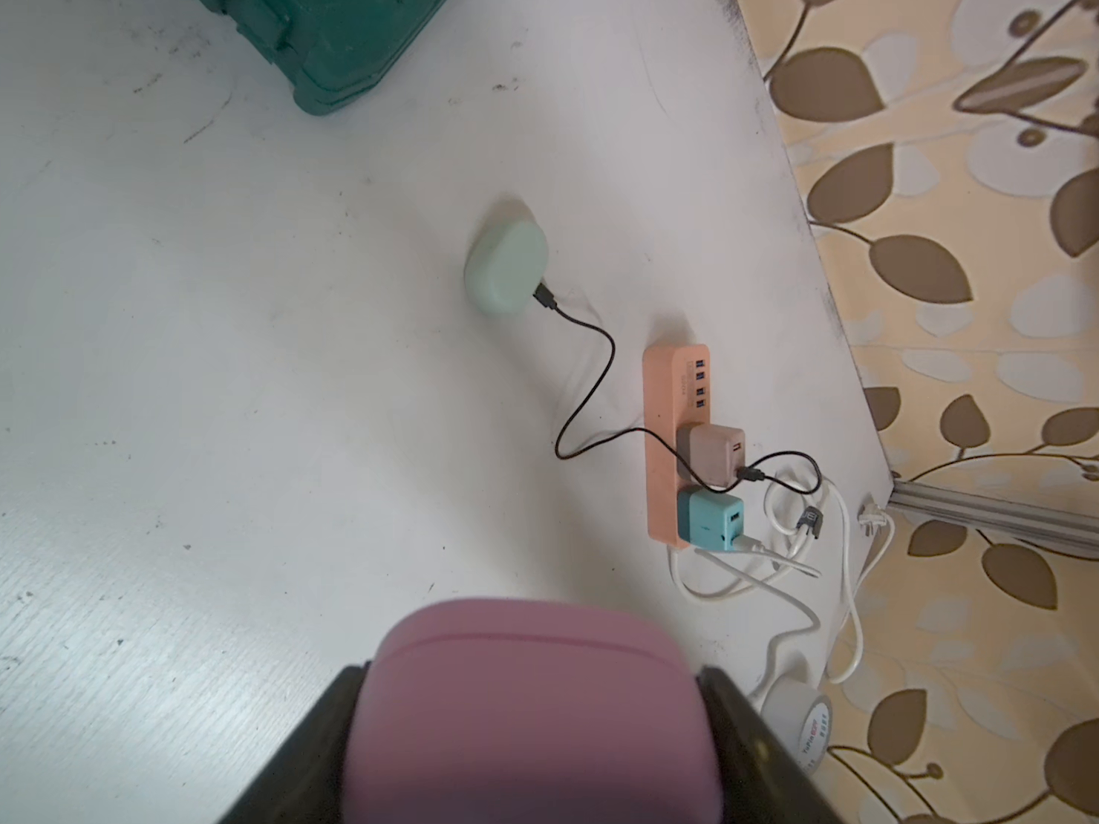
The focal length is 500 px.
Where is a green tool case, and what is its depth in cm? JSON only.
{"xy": [330, 21], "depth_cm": 19.9}
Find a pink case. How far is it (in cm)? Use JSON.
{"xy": [532, 742], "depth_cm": 6.9}
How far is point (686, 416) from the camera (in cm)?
40.4
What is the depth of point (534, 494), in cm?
35.4
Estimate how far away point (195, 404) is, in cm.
22.9
